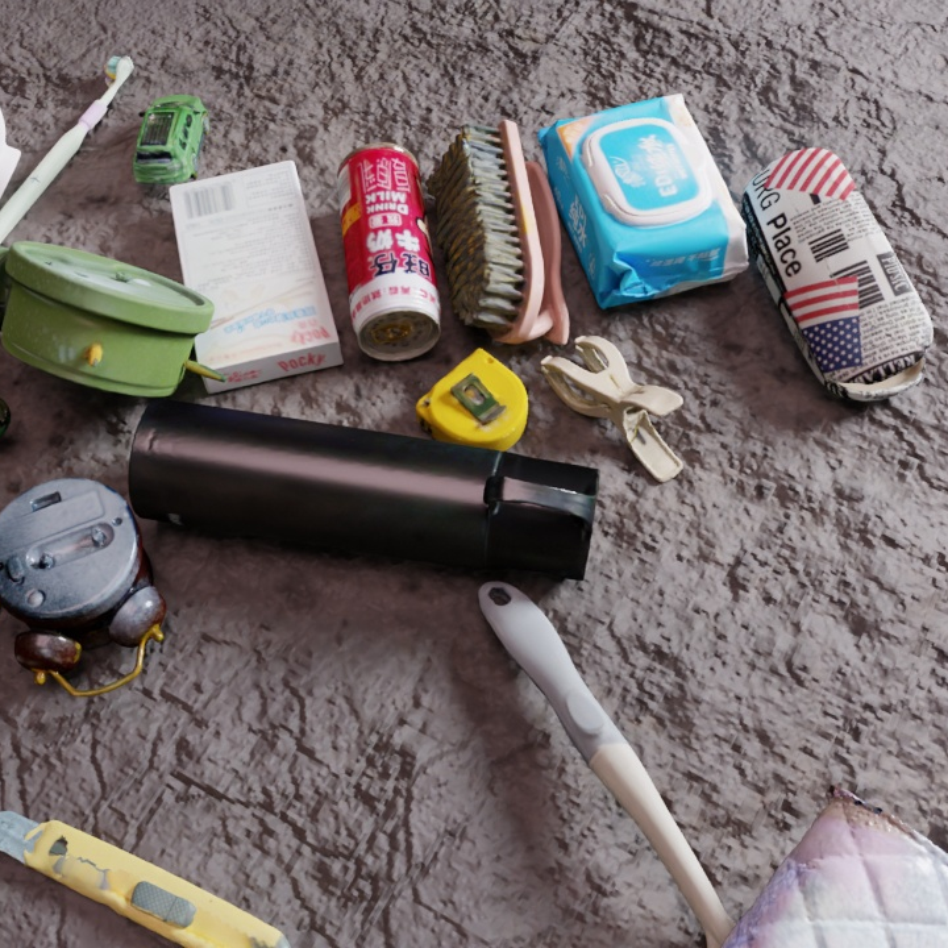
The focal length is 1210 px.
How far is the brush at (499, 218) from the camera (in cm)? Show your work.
Edge pixels: (479, 125), (516, 344)
Real size across the line of sight ≈ 13.5 cm
Size in pixels = √((516 − 479)² + (344 − 125)²) = 222 px
Depth = focal length × real size ÷ size in pixels = 1210 × 13.5 ÷ 222 = 73.6 cm
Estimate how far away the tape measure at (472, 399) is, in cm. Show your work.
Edge pixels: (436, 438), (510, 369)
Real size across the line of sight ≈ 5.8 cm
Size in pixels = √((510 − 436)² + (438 − 369)²) = 101 px
Depth = focal length × real size ÷ size in pixels = 1210 × 5.8 ÷ 101 = 69.5 cm
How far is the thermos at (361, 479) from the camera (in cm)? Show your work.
Edge pixels: (127, 461), (592, 532)
Real size across the line of sight ≈ 24.7 cm
Size in pixels = √((592 − 127)² + (532 − 461)²) = 470 px
Depth = focal length × real size ÷ size in pixels = 1210 × 24.7 ÷ 470 = 63.6 cm
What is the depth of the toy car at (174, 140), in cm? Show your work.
Edge pixels: (169, 95), (169, 185)
Real size across the line of sight ≈ 6.0 cm
Size in pixels = 185 − 95 = 90 px
Depth = focal length × real size ÷ size in pixels = 1210 × 6.0 ÷ 90 = 80.7 cm
